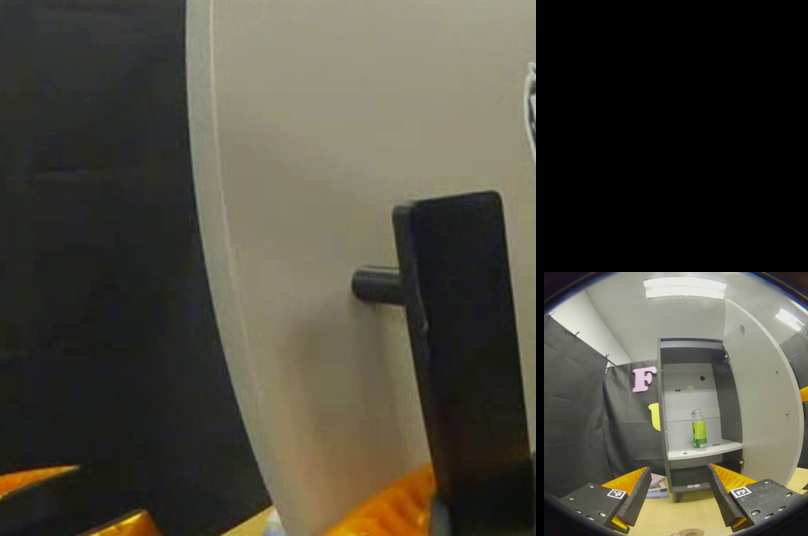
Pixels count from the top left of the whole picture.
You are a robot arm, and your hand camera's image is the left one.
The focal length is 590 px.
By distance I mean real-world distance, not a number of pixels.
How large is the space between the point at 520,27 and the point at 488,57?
2.9cm

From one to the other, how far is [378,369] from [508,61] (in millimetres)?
126

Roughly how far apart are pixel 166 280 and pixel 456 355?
0.919 m

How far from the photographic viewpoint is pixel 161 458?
100.3 cm

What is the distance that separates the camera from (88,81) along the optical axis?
89.1cm

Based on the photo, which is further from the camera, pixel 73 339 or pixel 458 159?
pixel 73 339

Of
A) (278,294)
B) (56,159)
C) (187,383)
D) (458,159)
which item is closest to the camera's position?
(278,294)

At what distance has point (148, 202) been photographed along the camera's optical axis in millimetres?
978

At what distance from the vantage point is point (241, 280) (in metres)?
0.125

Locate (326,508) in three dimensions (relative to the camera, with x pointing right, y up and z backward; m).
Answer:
(0.009, -0.068, -0.133)

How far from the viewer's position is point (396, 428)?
0.146 meters

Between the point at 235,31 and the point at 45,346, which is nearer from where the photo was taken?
the point at 235,31

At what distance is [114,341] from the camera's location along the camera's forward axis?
0.963m

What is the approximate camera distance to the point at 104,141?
0.922 meters

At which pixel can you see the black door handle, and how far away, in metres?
[463, 387], 0.115 metres

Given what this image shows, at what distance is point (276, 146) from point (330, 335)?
2.02 inches

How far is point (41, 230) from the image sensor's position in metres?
0.885

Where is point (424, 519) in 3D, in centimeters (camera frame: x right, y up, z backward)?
(2.9, -6.5, -11.4)
